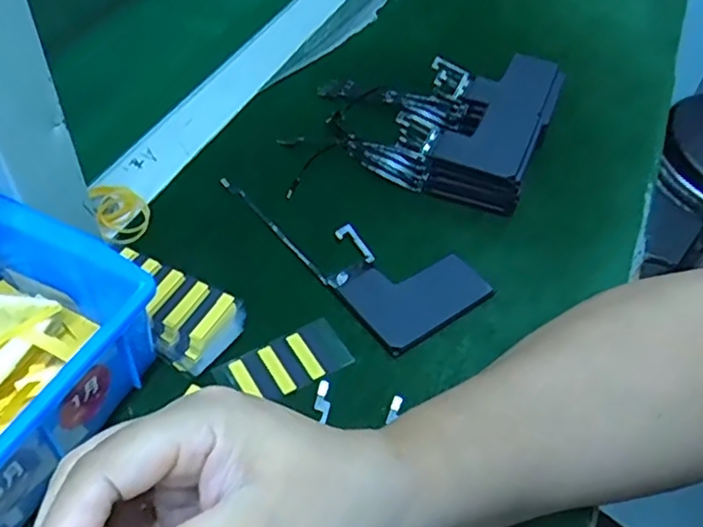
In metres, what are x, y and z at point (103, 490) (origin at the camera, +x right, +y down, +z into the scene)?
(-0.071, 0.065, 0.182)

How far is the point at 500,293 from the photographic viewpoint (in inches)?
14.80

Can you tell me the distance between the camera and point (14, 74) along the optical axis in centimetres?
27.7

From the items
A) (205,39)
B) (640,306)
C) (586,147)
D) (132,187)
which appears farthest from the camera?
(205,39)

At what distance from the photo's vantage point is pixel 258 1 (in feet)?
5.375

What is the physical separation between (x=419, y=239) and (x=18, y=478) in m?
0.246

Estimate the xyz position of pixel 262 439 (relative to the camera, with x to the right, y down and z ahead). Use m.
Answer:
(-0.028, 0.055, 0.199)

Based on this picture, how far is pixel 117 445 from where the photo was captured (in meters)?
0.187

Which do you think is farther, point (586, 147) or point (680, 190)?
point (680, 190)

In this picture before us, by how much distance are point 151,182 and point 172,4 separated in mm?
1462

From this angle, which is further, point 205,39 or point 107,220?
point 205,39

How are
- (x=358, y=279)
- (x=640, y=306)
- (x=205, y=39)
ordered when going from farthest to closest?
(x=205, y=39)
(x=358, y=279)
(x=640, y=306)

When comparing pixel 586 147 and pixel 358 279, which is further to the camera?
pixel 586 147

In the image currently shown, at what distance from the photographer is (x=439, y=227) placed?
15.93 inches

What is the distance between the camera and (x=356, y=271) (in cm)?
37.5

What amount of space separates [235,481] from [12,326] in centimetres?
17.6

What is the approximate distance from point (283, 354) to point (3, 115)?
172 millimetres

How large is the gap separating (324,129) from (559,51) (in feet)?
1.294

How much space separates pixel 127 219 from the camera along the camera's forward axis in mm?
392

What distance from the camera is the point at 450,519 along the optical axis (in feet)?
0.734

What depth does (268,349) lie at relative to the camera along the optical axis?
1.112 feet

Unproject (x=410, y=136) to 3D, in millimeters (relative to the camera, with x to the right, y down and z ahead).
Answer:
(41, -89, 446)

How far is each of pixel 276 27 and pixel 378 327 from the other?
356 mm
